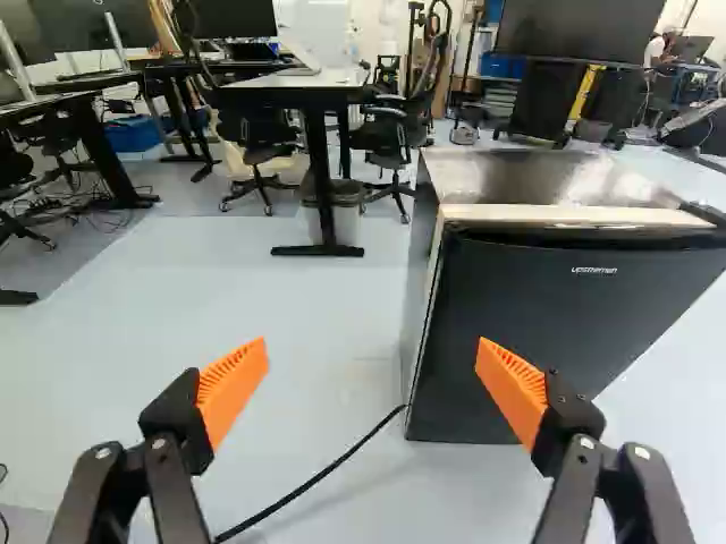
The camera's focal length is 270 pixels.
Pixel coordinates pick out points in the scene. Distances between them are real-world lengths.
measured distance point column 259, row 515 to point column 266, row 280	1046 mm
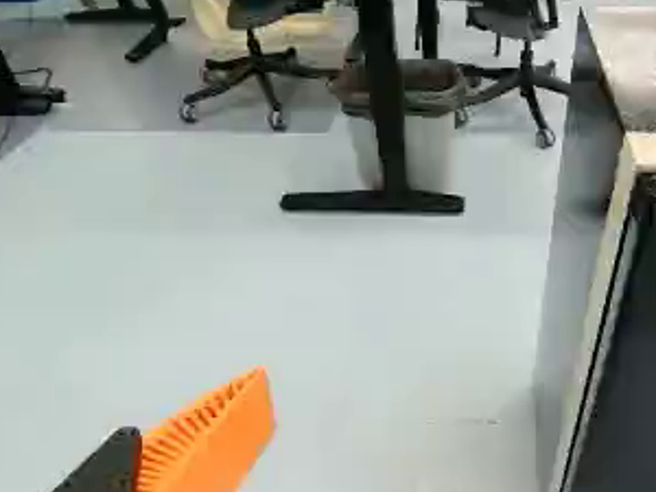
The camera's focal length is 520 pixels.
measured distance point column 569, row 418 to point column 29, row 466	1103 mm
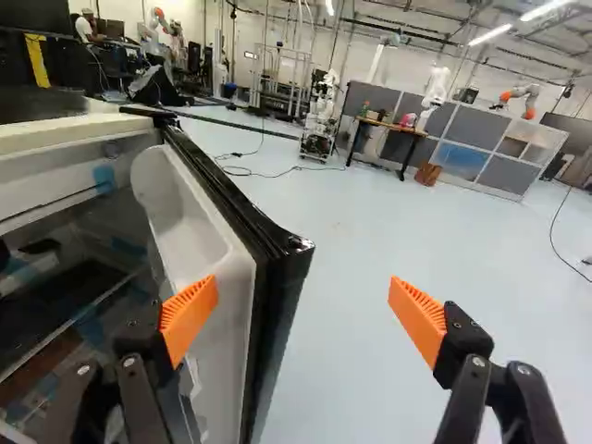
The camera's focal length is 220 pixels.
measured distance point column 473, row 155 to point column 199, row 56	7695 mm
